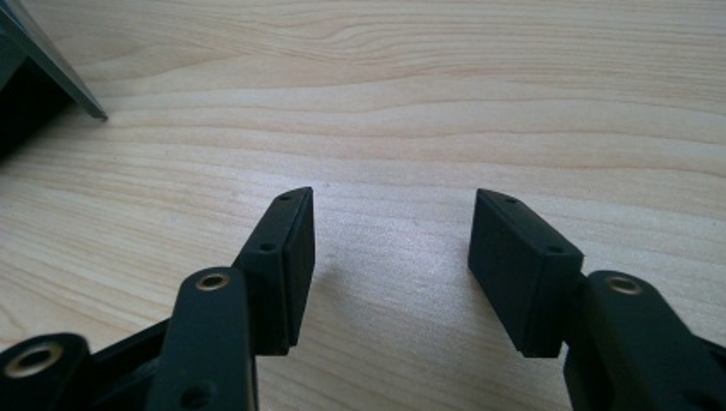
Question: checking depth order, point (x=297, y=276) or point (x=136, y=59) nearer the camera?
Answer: Point (x=297, y=276)

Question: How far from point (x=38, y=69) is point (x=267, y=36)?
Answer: 0.094 m

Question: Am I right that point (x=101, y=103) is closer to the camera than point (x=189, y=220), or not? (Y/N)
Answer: N

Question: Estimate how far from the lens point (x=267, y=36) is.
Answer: 0.176 m

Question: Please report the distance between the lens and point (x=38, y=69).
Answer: 0.152 m

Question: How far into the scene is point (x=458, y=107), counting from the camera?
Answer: 0.140 m

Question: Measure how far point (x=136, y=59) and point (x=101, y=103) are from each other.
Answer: 0.030 m

